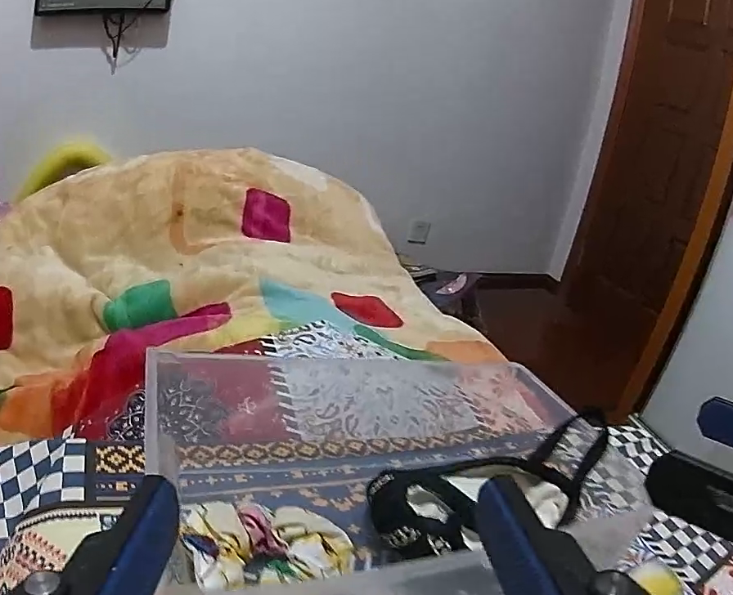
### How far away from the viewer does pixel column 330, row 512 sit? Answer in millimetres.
Roughly 271mm.

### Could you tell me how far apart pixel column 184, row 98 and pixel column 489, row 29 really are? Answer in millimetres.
Roughly 1149mm.

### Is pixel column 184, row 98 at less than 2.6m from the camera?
Yes.

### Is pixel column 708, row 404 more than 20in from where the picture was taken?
No.

